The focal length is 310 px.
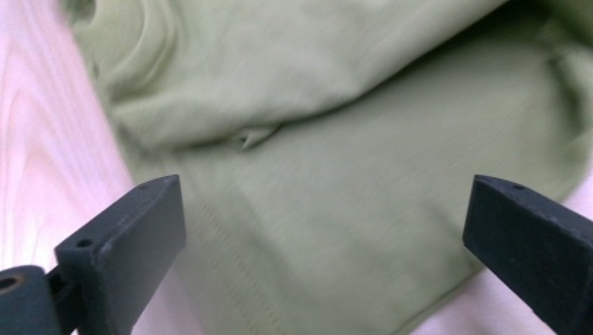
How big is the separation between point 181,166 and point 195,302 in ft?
0.145

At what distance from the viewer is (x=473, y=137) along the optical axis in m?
0.101

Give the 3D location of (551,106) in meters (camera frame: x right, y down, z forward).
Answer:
(0.088, -0.021, 0.104)

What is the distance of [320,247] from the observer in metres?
0.100

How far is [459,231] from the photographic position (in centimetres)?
8.7

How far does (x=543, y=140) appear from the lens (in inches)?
3.87

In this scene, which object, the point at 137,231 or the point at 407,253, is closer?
the point at 137,231

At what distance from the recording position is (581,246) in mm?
57

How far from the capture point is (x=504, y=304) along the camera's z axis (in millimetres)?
81

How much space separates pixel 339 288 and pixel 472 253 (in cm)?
3.9

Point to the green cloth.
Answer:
(336, 210)

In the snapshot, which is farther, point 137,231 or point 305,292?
point 305,292

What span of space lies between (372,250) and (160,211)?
0.066 metres

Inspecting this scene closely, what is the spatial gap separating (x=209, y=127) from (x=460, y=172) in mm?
85

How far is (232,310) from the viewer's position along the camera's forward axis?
0.094 metres

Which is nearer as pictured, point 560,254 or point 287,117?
point 560,254

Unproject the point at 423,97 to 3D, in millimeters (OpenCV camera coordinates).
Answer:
(48, -26, 114)

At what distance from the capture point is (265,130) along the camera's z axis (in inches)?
4.28
